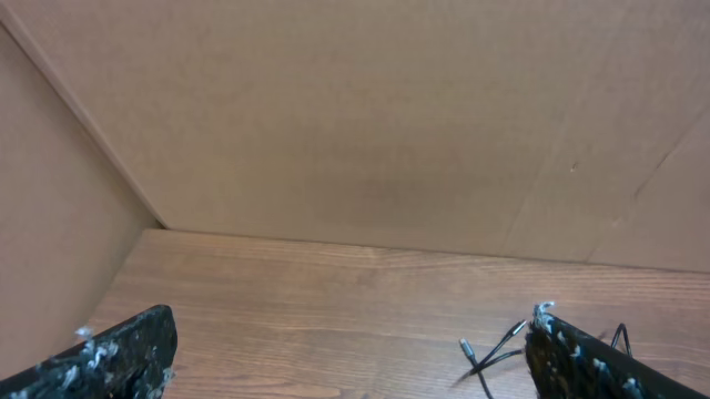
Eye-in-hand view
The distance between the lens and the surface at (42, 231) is 57.9 cm.
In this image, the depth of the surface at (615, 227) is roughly 56.1 cm.
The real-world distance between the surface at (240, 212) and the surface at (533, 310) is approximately 54.6 cm.
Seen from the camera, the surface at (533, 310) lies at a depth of 59.5 cm.
